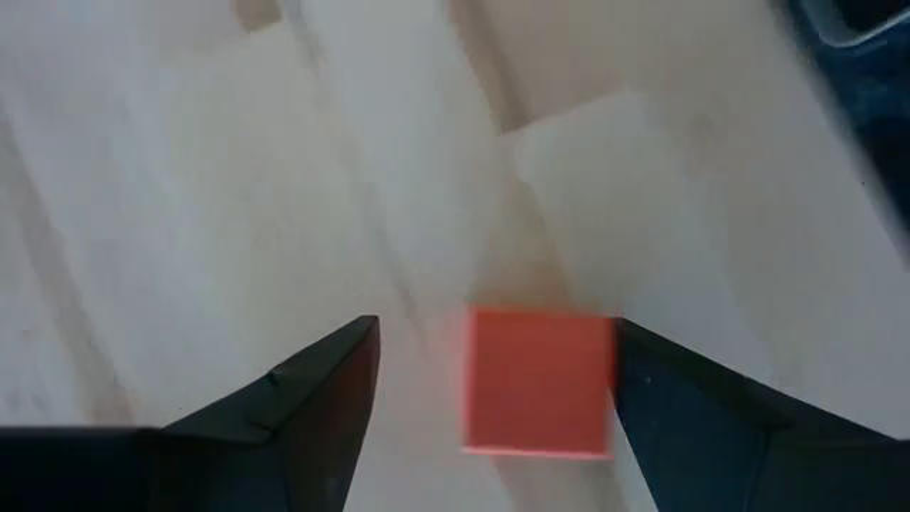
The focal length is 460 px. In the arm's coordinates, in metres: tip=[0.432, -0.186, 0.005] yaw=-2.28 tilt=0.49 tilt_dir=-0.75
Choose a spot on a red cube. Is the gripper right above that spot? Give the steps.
Red cube: at (541, 383)
Going straight down, the gripper lands at: (501, 340)
Error right in the picture ≈ 0.006 m
Error up in the picture ≈ -0.008 m
Picture right, in the arm's axes = (cos(yaw), sin(yaw)) = (cos(-2.28), sin(-2.28)) = (-0.651, -0.759)
Picture up, in the arm's axes = (-sin(yaw), cos(yaw)) = (0.759, -0.651)
Move = error right · picture right + error up · picture up = 0.006 · (-0.651, -0.759) + (-0.008) · (0.759, -0.651) = (-0.010, 0.001) m
Goal = tip + move = (0.432, -0.186) + (-0.010, 0.001) = (0.422, -0.185) m
Length of the move = √((-0.010)² + 0.001²) = 0.010 m
Lined up (within 0.02 m)? 0.010 < 0.02, so yes
